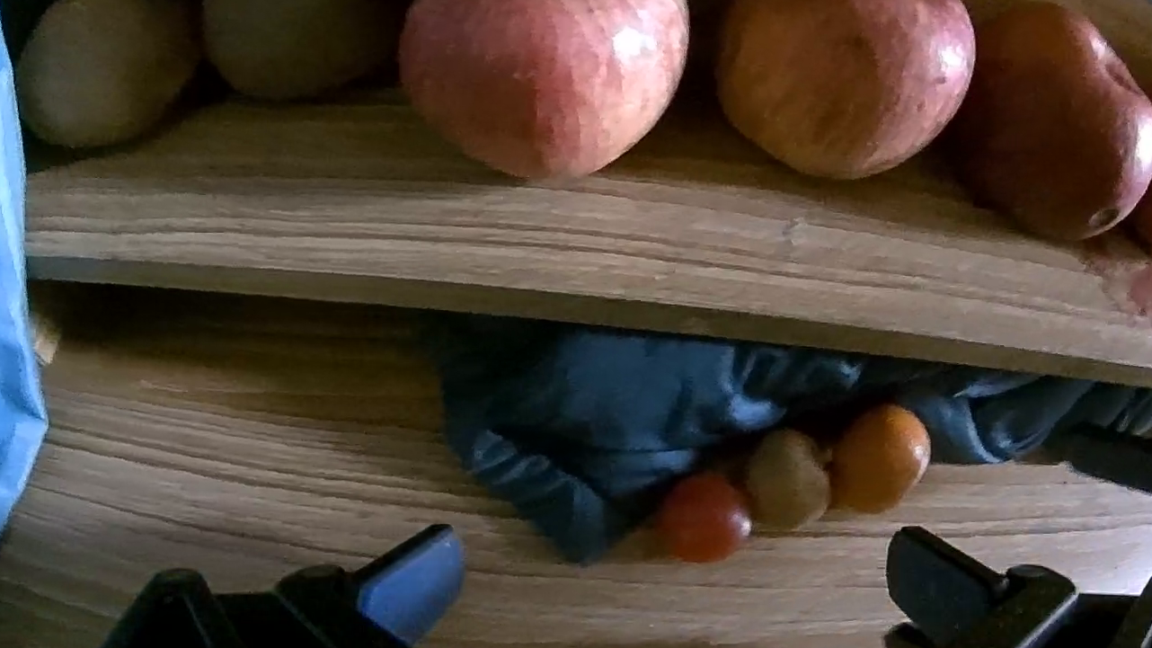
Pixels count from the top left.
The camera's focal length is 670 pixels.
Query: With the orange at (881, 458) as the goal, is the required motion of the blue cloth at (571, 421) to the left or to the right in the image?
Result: right
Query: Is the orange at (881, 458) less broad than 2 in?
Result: yes
